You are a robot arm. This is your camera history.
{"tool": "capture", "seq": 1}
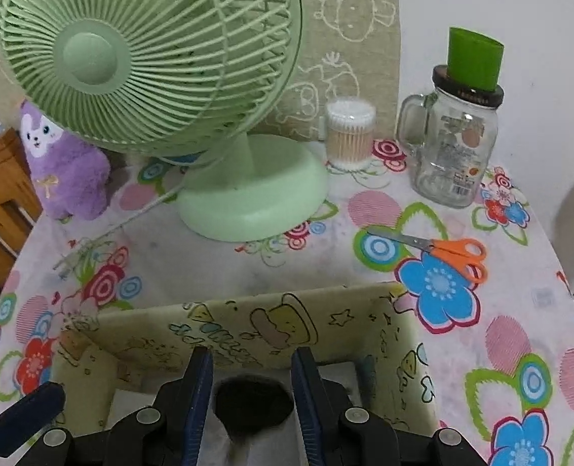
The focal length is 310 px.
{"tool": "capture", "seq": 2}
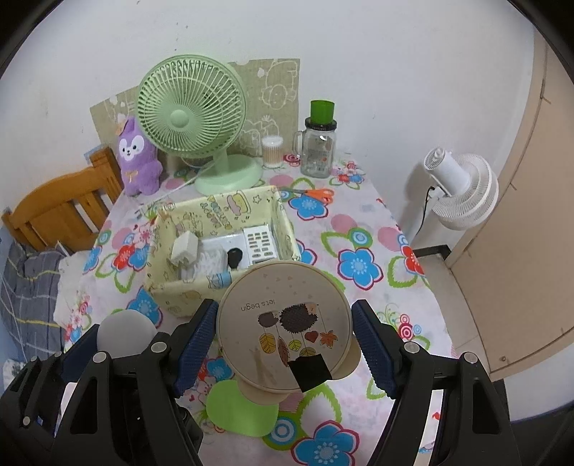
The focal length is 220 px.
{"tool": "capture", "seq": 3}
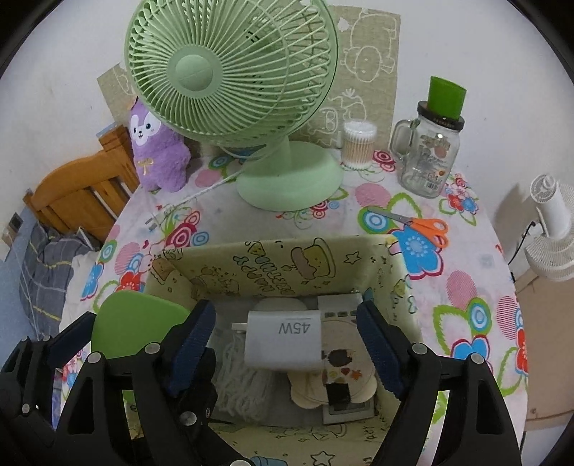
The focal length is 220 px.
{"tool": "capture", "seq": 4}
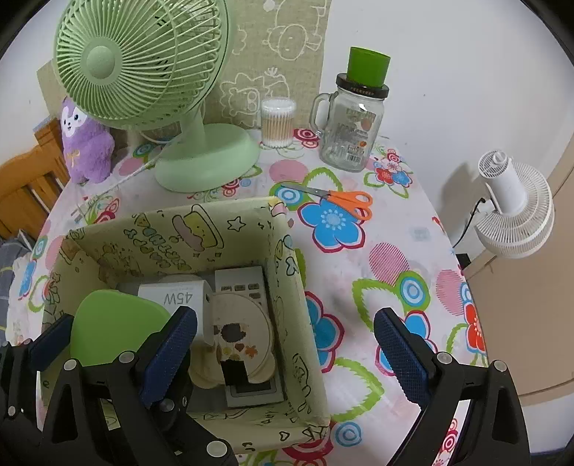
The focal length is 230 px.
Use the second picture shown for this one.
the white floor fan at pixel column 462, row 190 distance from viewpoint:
0.52 meters
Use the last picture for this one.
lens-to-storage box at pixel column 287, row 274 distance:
0.13 meters
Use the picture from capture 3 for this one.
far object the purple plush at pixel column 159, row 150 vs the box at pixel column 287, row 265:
the purple plush
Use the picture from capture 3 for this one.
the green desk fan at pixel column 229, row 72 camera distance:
0.12 meters
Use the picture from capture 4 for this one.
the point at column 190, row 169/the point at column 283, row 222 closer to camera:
the point at column 283, row 222
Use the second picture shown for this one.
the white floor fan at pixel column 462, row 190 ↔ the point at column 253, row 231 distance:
0.65 meters
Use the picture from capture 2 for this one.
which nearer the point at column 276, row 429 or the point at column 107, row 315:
the point at column 276, row 429
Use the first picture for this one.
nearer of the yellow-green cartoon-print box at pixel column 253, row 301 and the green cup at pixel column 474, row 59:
the yellow-green cartoon-print box
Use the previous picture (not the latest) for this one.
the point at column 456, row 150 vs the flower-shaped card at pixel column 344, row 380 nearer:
the flower-shaped card at pixel column 344, row 380
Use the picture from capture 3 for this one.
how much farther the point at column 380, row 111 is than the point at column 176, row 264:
0.15 meters
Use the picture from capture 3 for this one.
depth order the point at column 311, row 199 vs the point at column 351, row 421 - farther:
the point at column 311, row 199
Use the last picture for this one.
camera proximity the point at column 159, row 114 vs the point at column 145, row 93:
the point at column 145, row 93
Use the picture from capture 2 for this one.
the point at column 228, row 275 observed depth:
0.24 meters
